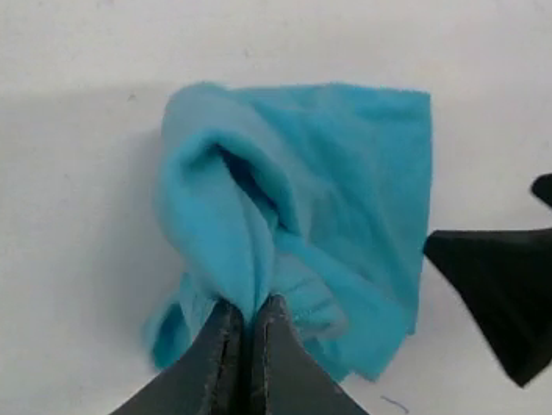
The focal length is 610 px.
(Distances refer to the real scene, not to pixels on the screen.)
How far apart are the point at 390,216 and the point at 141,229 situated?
165 millimetres

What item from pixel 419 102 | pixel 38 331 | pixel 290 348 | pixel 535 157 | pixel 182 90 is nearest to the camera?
pixel 290 348

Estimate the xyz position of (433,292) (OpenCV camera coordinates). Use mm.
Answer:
(118, 63, 451)

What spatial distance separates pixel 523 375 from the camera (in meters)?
0.245

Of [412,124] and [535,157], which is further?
[535,157]

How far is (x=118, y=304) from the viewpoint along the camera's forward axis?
37.7cm

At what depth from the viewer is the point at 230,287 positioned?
0.470 ft

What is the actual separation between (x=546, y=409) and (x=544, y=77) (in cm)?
27.3

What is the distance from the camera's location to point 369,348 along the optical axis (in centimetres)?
40.2

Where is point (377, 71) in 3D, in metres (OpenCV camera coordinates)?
(0.077, -0.103, 0.461)

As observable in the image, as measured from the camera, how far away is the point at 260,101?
38.9 cm

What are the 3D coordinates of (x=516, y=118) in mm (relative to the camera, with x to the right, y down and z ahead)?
(200, -74, 498)

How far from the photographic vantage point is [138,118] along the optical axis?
39.7cm

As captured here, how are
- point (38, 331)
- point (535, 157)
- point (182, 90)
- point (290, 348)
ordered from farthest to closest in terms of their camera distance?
point (535, 157) → point (182, 90) → point (38, 331) → point (290, 348)

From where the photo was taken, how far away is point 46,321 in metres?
0.363

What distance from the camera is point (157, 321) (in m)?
0.375

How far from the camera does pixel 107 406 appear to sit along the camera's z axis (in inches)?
14.48

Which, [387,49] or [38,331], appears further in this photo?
[387,49]

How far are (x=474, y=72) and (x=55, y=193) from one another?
0.334 m

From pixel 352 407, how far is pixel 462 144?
0.425 meters

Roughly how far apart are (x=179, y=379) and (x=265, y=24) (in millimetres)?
377

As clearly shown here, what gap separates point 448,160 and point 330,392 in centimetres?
40.7
